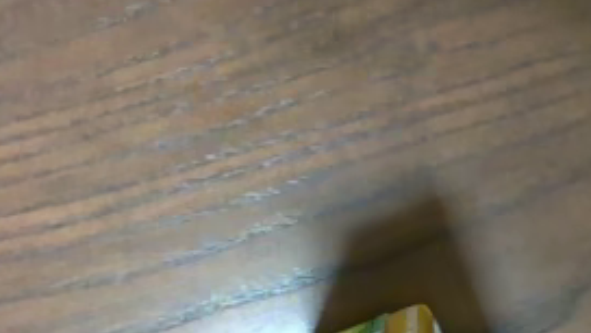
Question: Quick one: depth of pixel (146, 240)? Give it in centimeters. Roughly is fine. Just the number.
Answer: 21

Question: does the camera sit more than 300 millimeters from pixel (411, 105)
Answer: no

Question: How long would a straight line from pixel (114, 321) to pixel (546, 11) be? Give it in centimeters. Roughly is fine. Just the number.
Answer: 15

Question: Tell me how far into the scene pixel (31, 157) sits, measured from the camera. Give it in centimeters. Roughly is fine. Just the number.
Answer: 21

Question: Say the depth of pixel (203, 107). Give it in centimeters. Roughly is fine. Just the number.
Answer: 20

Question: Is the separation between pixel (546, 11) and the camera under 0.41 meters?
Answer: yes

